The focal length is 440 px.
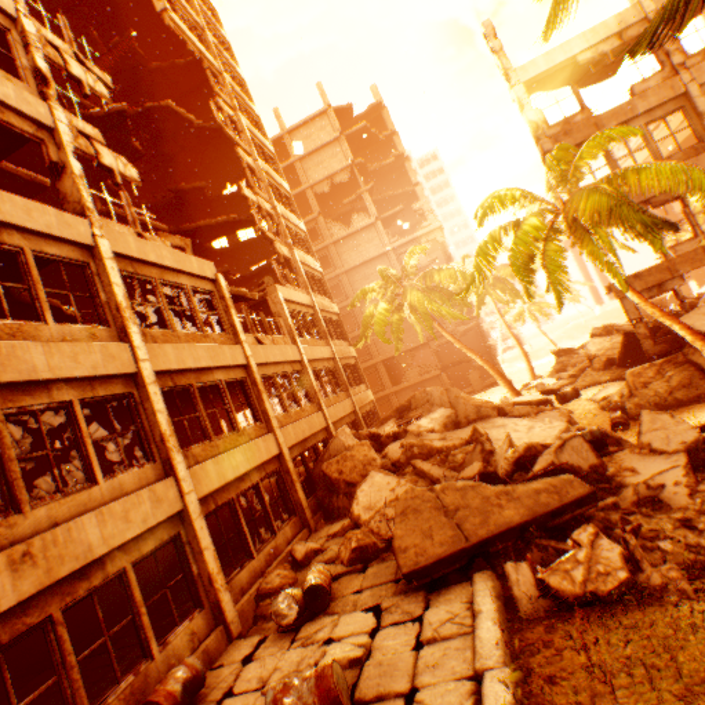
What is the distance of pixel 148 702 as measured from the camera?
657cm

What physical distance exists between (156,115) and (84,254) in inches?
668

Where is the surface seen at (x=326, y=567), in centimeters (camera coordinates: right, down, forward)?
(-57, 458, 955)

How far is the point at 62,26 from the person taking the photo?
1207 cm

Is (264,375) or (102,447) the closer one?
(264,375)

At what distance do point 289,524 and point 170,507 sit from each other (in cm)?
498

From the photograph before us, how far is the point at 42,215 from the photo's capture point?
27.8 ft

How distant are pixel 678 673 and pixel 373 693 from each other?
3.39m

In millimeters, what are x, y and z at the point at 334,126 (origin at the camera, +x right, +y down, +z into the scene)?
(-1791, -22272, 42662)

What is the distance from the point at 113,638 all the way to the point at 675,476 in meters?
12.9

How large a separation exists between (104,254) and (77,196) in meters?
1.50

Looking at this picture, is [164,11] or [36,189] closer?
[36,189]

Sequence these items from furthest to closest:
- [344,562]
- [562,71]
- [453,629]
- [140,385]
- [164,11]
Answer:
[164,11]
[562,71]
[344,562]
[140,385]
[453,629]

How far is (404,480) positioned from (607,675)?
768 centimetres

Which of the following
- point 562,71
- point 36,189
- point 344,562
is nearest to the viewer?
point 344,562

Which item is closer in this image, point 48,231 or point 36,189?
point 48,231

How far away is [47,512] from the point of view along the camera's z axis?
6580mm

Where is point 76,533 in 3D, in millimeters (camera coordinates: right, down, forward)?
(-4247, 2765, 6752)

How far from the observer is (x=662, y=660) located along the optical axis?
489 centimetres

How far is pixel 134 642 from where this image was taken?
9767 mm

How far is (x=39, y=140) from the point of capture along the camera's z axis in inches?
373

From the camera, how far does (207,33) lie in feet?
84.0

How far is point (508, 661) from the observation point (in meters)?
5.53
